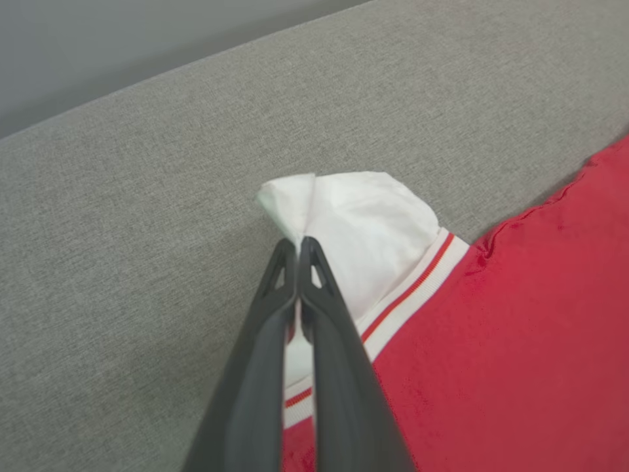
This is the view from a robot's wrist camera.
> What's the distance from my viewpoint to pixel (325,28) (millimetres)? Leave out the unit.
249
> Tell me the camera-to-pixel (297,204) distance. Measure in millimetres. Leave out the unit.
105
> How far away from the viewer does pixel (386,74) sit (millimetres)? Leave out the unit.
236
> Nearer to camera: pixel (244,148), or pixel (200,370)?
pixel (200,370)
